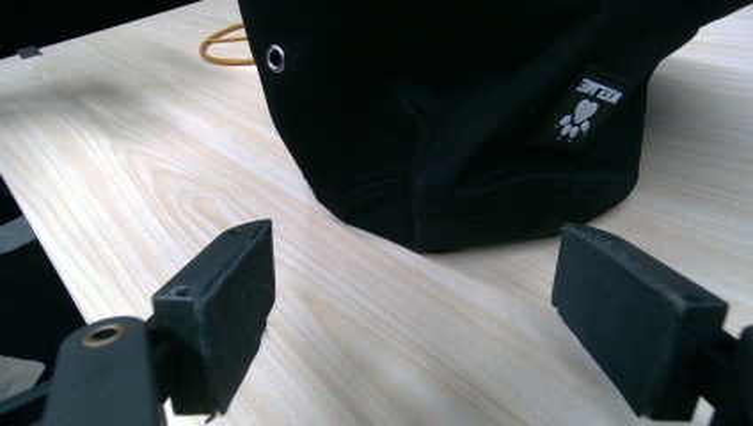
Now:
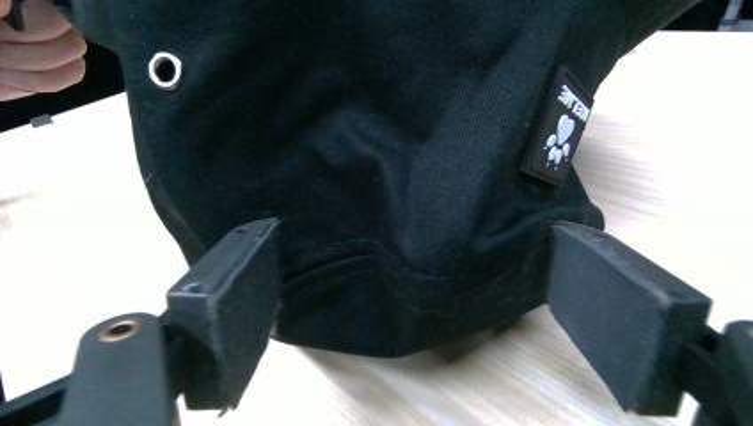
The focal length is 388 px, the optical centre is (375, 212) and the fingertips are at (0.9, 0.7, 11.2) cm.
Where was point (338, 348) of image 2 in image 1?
[378, 233]
